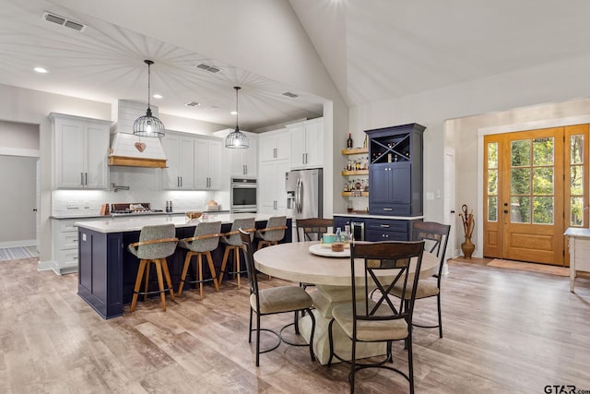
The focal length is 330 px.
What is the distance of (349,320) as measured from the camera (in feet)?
6.61

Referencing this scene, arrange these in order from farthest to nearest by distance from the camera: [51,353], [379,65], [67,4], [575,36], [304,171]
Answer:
[304,171] > [379,65] > [575,36] > [67,4] > [51,353]

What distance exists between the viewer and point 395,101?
5672 millimetres

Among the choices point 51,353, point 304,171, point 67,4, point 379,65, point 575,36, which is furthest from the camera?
point 304,171

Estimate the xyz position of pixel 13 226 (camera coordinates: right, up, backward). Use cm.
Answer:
(-662, -69, -775)

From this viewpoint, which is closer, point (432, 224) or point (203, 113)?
point (432, 224)

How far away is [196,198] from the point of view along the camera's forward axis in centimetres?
730

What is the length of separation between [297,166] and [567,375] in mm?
5120

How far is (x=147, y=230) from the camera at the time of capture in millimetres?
3373

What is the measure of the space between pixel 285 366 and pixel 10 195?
8656mm

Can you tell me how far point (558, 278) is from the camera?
474 centimetres

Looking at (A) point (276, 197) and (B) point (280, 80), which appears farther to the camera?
(A) point (276, 197)

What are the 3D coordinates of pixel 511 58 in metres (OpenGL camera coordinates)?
(2.82, 1.80, -4.30)

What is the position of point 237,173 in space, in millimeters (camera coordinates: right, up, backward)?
(-1288, 515, -7371)

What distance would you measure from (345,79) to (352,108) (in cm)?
65

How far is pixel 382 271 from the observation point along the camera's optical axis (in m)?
2.03

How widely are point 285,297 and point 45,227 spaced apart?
5.00m

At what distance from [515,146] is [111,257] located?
6527mm

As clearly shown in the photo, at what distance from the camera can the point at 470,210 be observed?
637 cm

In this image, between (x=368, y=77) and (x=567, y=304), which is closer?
(x=567, y=304)

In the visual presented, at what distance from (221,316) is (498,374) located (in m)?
2.36

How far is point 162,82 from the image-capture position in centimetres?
501

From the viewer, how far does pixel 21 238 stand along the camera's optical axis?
7.84 m
